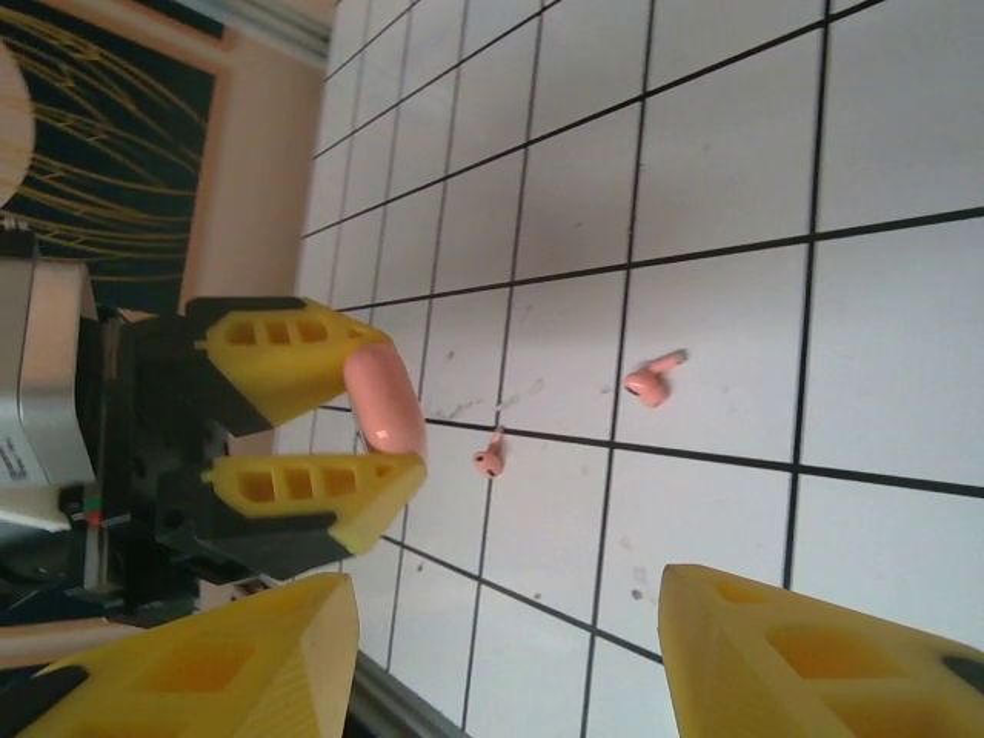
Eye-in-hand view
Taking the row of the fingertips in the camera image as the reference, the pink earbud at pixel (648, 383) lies above it.
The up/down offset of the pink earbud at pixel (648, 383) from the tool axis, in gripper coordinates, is 6.9 centimeters down.
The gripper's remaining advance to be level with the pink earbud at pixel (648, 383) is 20.6 centimeters.
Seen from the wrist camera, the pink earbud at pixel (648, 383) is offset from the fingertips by 7.7 centimeters to the right.
